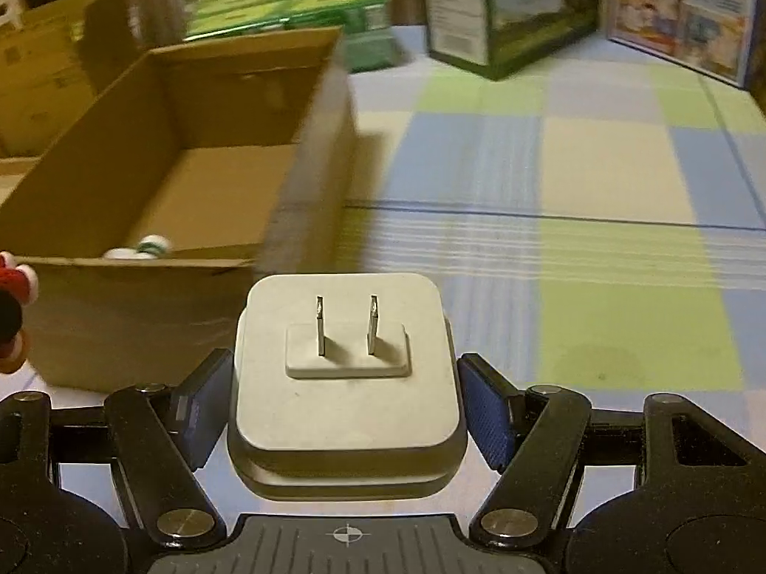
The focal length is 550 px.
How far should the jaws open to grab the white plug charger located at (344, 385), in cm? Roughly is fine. 5
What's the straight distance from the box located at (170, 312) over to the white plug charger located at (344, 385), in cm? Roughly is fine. 19
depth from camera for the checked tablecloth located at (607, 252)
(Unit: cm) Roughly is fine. 41
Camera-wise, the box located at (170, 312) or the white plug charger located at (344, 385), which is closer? white plug charger
